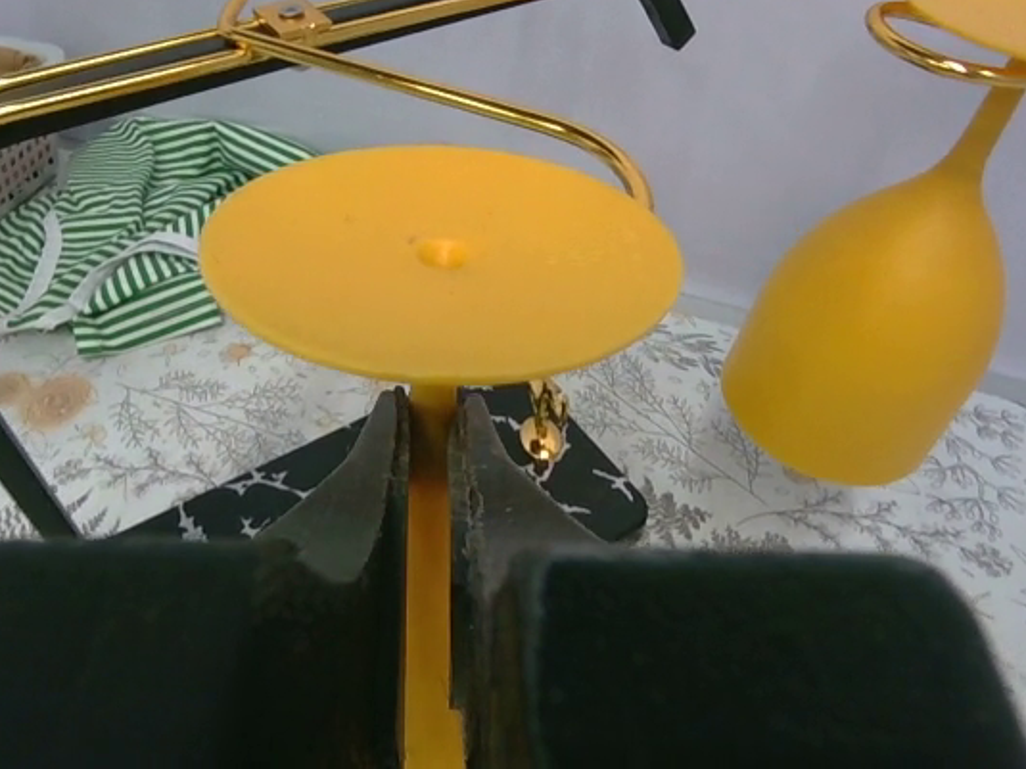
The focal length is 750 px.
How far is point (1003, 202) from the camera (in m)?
0.408
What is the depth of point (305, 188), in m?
0.132
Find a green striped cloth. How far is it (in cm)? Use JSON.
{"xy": [96, 256], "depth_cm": 53.9}
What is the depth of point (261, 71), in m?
0.208
